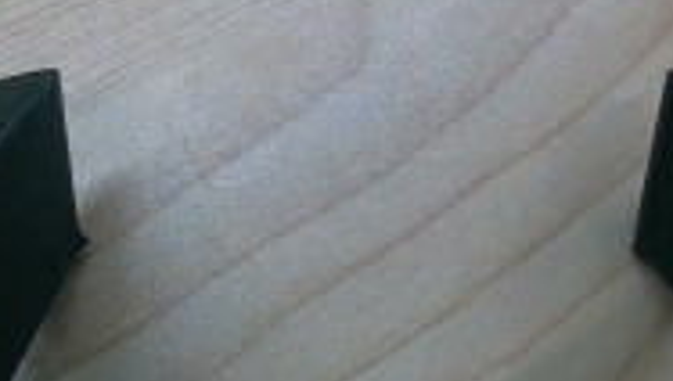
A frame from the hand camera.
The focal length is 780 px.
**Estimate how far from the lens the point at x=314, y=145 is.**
0.109 m

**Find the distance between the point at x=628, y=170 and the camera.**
0.109 m

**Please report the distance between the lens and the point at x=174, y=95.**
0.111 m

